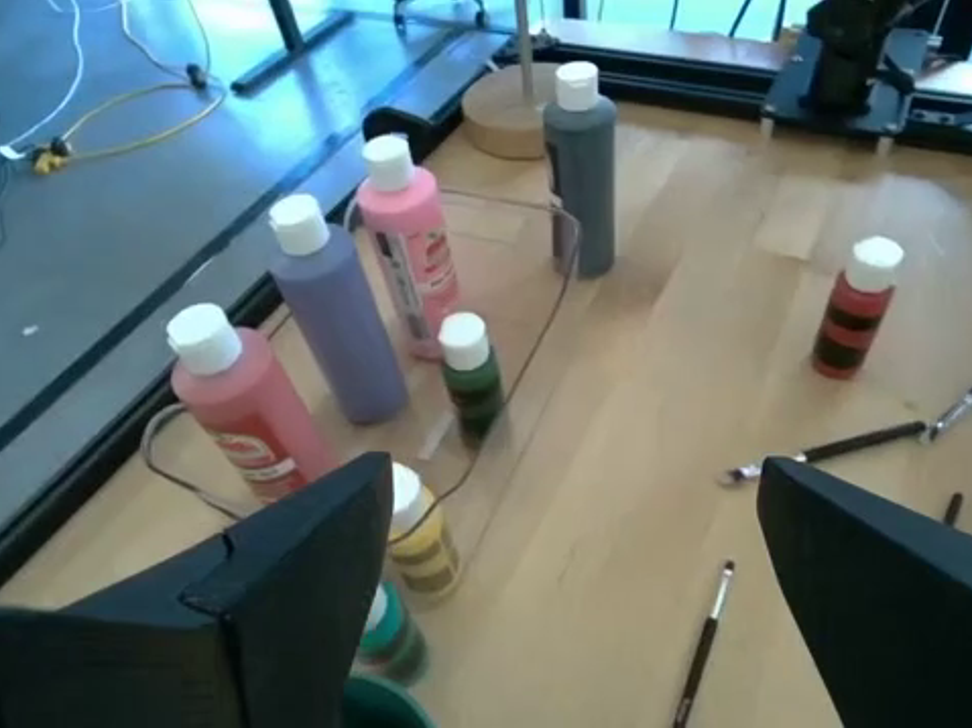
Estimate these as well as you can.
<question>Suppose the pink paint bottle at (399, 202) stays put and the gripper edges left from the camera's view. Does the gap between them shrink?</question>
<answer>Yes</answer>
<question>After rotating the image 180 degrees, would the pink paint bottle at (399, 202) be shown lower than the small green bottle at (472, 375)?</question>
<answer>Yes</answer>
